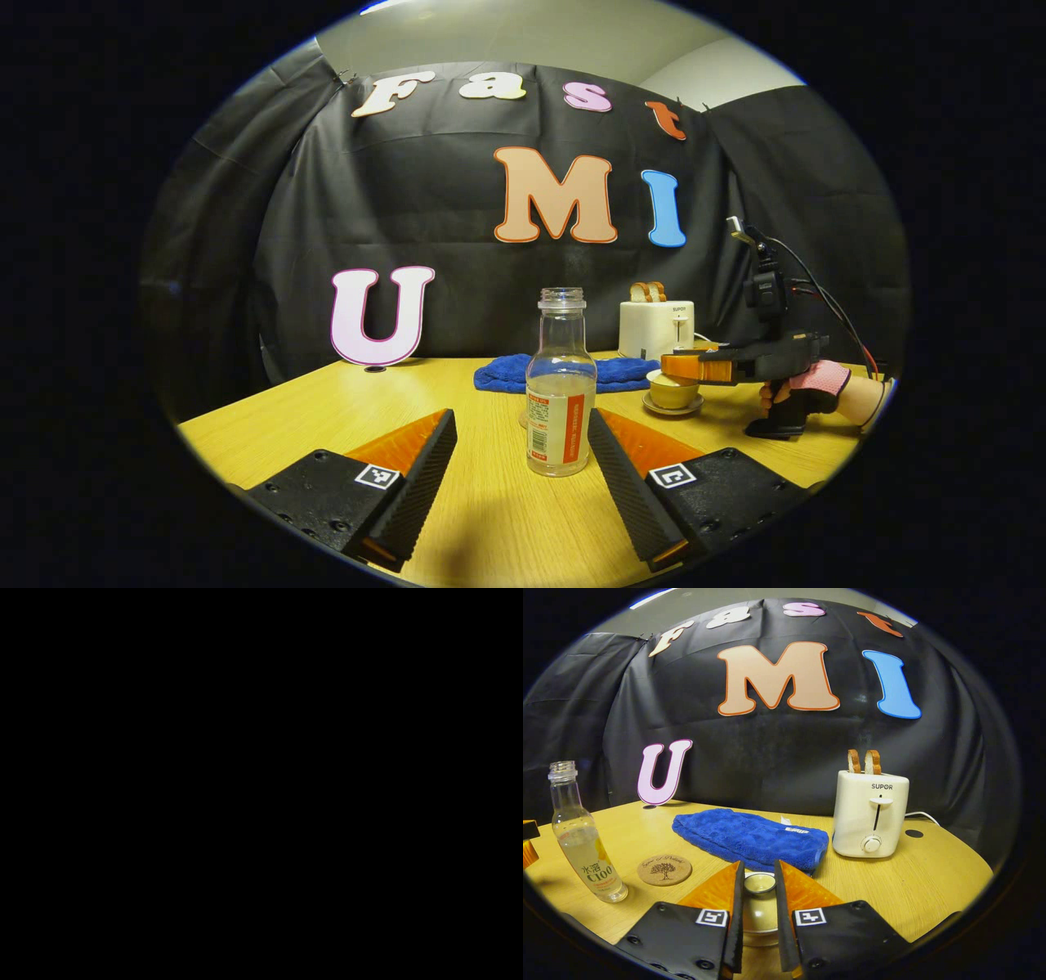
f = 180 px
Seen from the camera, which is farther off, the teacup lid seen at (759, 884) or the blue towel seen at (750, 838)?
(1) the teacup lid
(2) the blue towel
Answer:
2
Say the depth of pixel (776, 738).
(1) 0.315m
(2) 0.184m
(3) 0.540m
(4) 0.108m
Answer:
3
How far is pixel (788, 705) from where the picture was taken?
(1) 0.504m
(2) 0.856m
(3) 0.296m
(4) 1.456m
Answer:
1
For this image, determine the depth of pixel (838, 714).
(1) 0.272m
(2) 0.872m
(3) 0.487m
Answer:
3
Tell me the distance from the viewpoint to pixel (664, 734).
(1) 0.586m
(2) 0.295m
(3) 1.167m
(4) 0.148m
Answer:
1
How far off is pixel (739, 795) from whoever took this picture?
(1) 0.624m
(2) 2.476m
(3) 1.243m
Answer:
1
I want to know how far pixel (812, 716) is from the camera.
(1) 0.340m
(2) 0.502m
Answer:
2
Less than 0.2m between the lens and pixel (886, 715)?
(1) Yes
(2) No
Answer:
2
